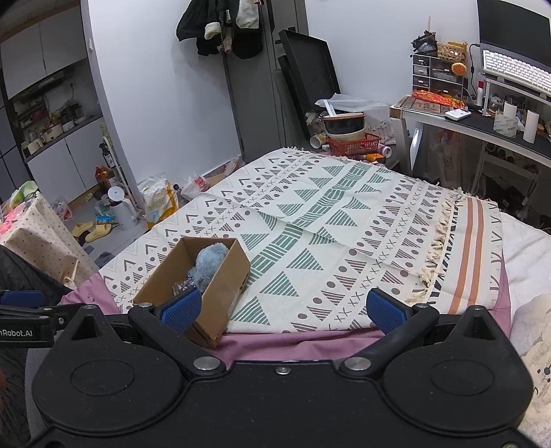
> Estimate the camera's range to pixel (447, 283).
about 417 mm
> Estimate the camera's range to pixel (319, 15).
about 983 mm
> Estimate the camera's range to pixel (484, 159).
about 742 mm
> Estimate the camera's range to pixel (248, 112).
about 1751 mm
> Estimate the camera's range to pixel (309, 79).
about 975 mm
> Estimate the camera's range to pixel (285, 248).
about 585 mm
